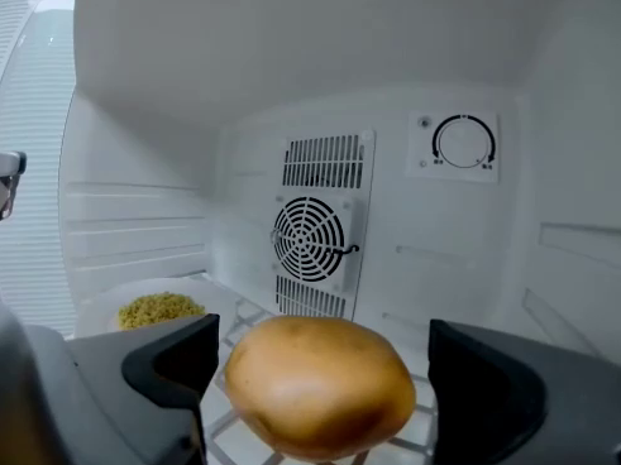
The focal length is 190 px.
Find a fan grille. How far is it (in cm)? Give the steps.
Location: (309, 231)
Endpoints: (308, 197), (308, 281)
Apparent size = 281 - 197 = 84 px
Real size ≈ 7.8 cm
Distance = focal length × real size / apparent size = 190 × 7.8 / 84 = 17.6 cm
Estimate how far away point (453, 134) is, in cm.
11.4
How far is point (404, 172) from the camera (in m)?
0.136
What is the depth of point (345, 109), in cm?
15.4
